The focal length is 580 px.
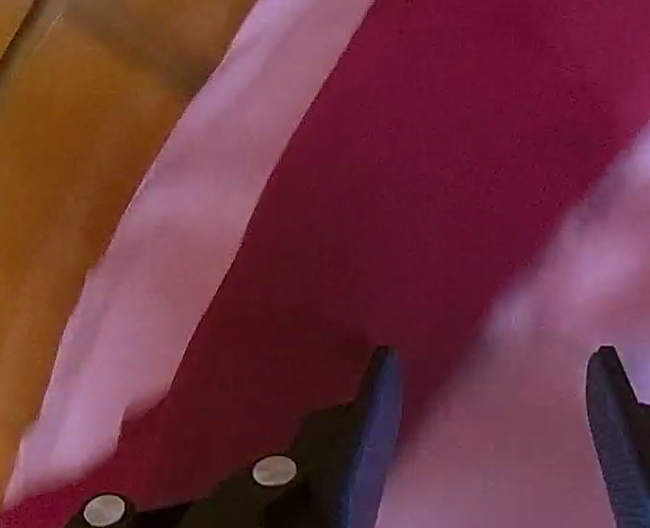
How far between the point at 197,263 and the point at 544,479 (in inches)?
7.76

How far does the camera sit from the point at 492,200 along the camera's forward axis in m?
0.15

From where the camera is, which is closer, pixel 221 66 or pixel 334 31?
pixel 334 31

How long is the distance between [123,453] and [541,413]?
0.22 metres

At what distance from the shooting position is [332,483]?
3.26 inches

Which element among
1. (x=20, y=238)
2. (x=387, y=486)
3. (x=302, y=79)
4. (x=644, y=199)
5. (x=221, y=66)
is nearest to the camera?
(x=644, y=199)

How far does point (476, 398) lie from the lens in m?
0.14

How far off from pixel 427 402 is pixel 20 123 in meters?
0.39

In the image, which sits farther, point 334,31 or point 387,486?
point 334,31

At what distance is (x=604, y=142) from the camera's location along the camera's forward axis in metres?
0.13

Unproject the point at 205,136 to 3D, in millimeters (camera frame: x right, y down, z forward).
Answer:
(-72, -72, 332)

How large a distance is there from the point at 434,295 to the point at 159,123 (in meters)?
0.34

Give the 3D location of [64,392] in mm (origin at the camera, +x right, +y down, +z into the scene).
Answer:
(-184, 87, 368)

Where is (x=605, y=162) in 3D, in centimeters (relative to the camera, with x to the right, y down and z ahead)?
(6.9, -2.5, 13.2)

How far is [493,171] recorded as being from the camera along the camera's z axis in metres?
0.15

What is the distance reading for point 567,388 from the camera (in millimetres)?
117

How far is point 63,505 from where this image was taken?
0.31m

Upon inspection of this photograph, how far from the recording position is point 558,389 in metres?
0.12

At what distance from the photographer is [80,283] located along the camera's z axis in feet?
1.58

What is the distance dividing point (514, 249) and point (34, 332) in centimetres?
48.2

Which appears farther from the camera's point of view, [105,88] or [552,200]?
[105,88]

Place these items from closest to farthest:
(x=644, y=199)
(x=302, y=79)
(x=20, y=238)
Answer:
(x=644, y=199) < (x=302, y=79) < (x=20, y=238)

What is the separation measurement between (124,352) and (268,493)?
24.8 cm
